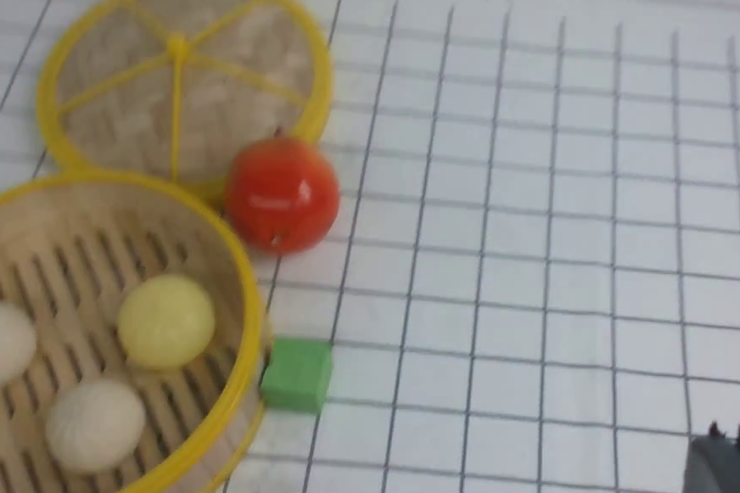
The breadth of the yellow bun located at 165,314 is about 58 millimetres.
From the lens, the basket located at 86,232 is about 529 millimetres away.
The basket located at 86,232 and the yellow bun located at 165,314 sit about 114 millimetres from each other.
